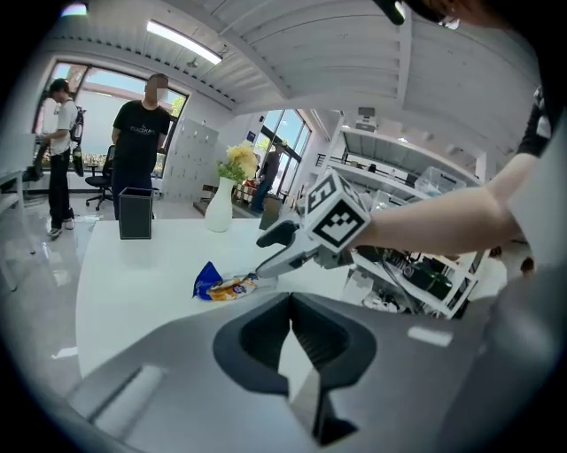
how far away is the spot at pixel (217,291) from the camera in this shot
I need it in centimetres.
Approx. 21.7 centimetres

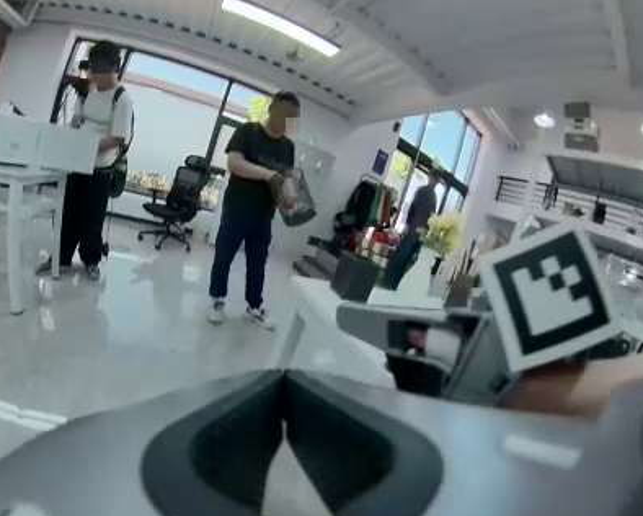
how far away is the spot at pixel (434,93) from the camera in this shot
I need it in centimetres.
Approx. 248.1 centimetres

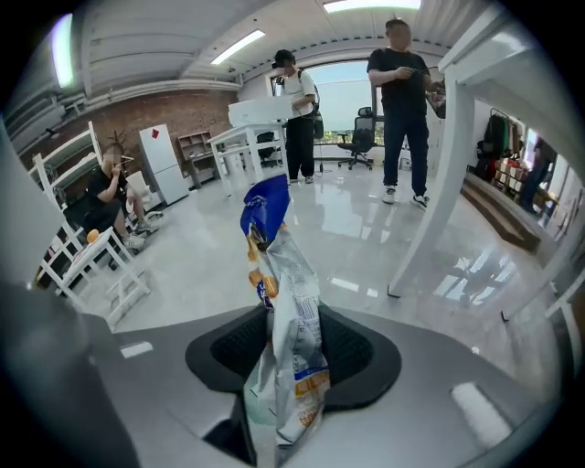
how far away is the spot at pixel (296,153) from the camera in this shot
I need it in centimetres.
Approx. 164.9 centimetres

